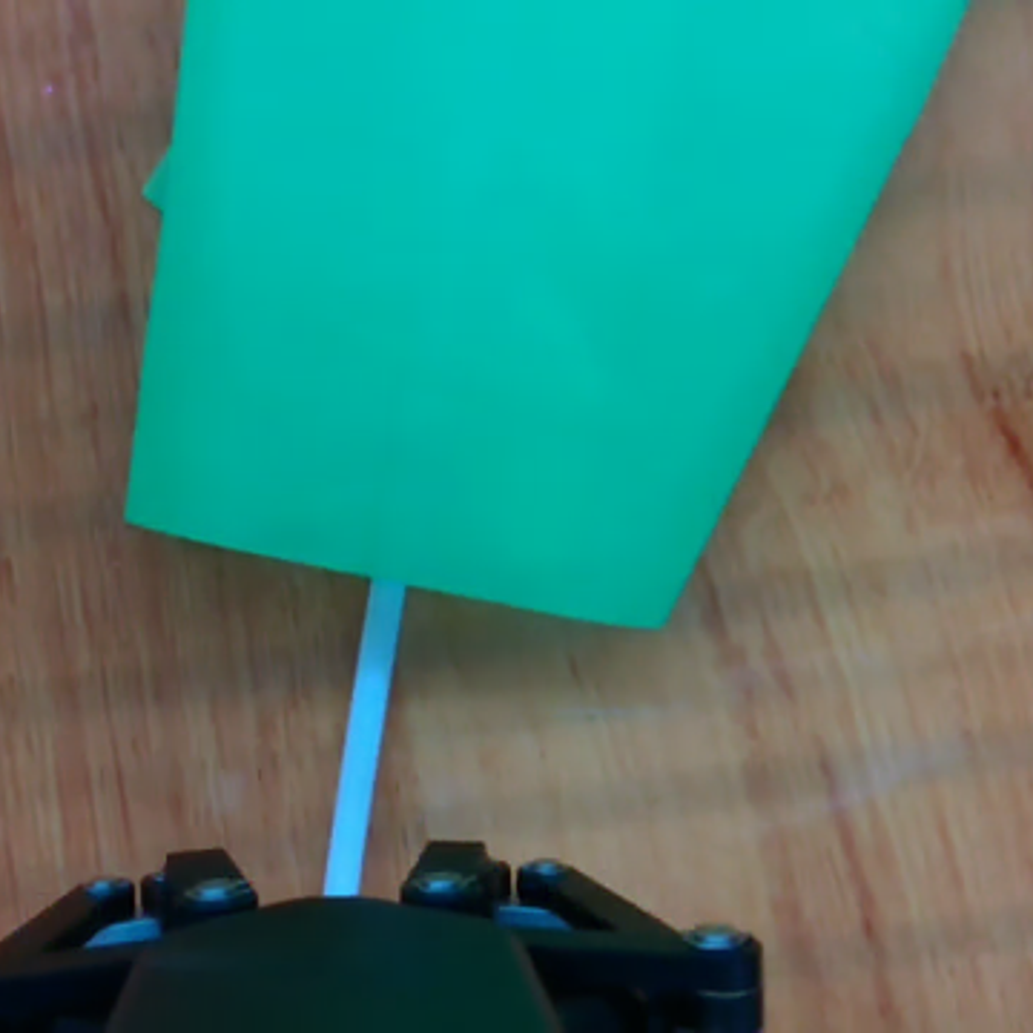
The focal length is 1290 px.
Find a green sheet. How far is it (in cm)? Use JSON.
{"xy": [515, 216], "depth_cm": 25.3}
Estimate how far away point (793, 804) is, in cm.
28.4
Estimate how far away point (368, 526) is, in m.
0.255
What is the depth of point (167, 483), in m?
0.258
